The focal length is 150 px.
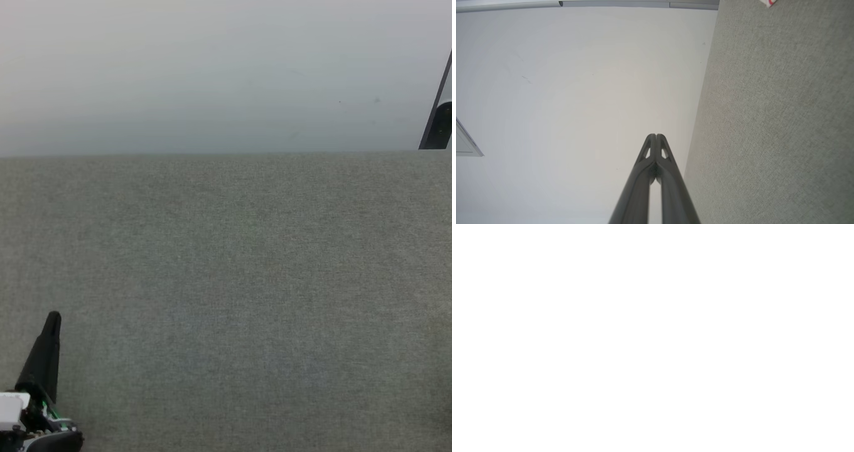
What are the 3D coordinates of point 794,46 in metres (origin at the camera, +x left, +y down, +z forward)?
(-0.126, -0.059, 0.132)

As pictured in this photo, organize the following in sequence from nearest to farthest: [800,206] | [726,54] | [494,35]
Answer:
[800,206] → [726,54] → [494,35]

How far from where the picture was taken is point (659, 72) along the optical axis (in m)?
0.537

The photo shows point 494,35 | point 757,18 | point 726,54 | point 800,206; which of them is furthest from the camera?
point 494,35

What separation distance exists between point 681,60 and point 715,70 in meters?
0.247

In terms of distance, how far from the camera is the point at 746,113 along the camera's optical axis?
0.643ft

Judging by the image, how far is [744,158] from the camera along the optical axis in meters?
0.201

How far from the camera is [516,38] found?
1.491 ft

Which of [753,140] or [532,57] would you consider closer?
[753,140]

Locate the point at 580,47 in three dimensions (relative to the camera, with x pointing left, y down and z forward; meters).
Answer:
(0.236, -0.206, 0.481)

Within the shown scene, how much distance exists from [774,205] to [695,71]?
0.459 metres

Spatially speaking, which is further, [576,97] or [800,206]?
[576,97]

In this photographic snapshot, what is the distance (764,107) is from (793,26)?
0.080 m

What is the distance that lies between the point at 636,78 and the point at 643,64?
0.174ft

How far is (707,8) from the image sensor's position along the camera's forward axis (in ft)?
1.533

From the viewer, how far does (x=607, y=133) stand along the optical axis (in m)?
0.621

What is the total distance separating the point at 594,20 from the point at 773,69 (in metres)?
0.485

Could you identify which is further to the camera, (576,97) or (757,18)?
(576,97)

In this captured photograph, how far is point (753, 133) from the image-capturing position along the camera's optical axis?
0.184 metres

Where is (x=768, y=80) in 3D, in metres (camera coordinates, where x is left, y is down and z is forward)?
(-0.123, -0.034, 0.162)

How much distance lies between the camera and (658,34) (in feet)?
1.607

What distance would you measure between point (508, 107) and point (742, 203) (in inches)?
29.85

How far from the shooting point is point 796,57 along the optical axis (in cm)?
13.1
